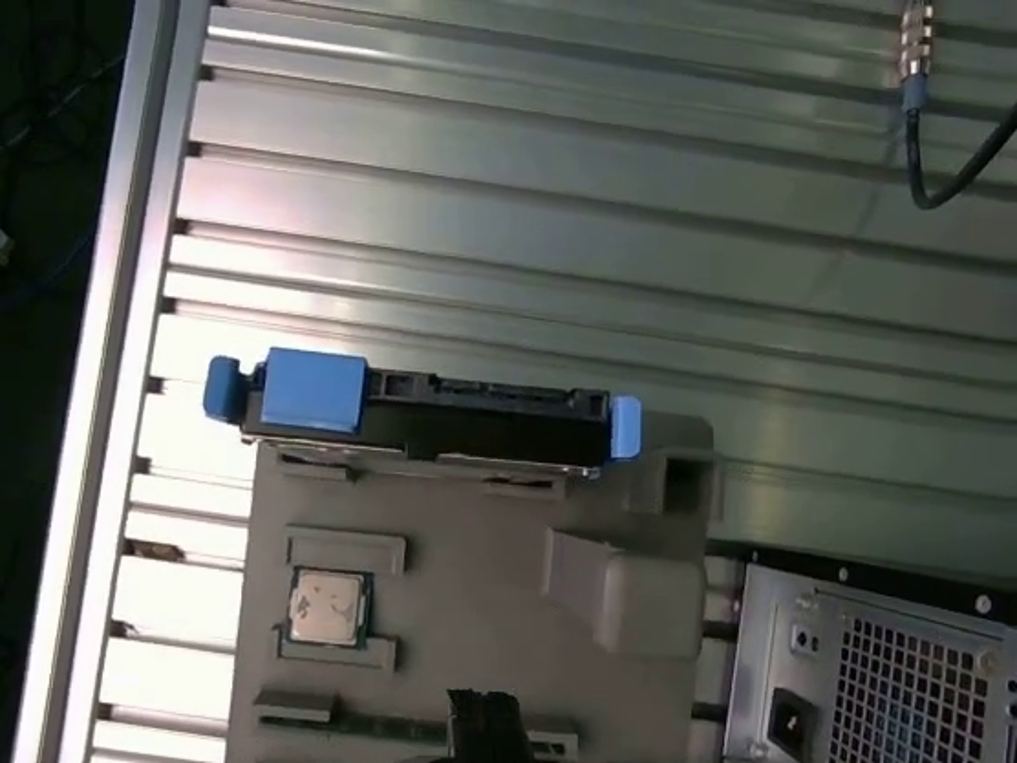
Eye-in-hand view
Input: Ignore everything else; how wide is the processor chip? Tell me briefly.
Output: About 34 mm.
Input: The processor chip — depth? Tell me briefly.
Output: It's about 332 mm away.
